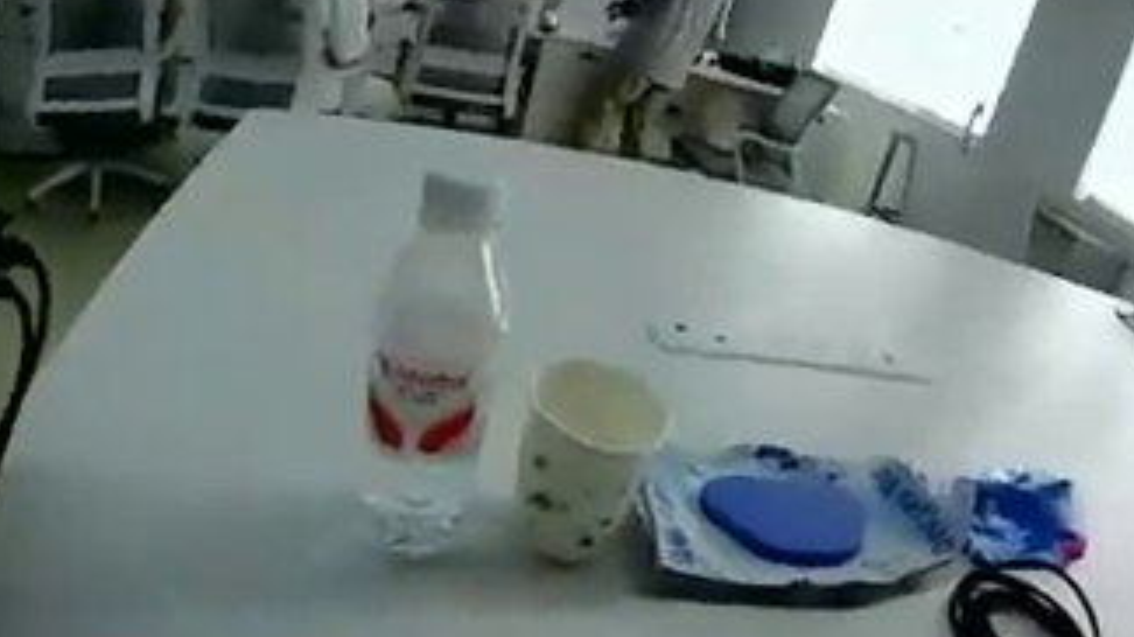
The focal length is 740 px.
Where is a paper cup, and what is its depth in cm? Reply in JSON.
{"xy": [582, 456], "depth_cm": 31.1}
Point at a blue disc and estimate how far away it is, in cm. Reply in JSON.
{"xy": [785, 519], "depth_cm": 42.0}
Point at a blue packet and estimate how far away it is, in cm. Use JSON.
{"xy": [1020, 516], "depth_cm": 51.0}
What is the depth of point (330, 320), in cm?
47.6
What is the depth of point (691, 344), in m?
0.60
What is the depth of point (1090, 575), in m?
0.49
